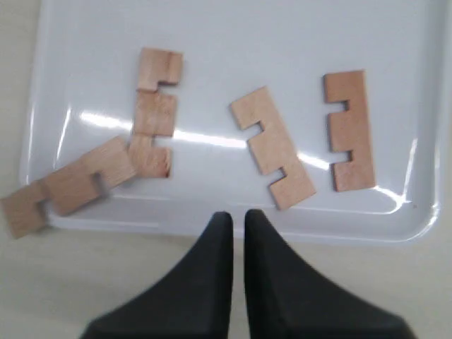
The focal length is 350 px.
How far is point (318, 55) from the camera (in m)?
0.233
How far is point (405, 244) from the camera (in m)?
0.225
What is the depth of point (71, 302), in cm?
21.6
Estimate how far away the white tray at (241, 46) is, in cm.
22.2
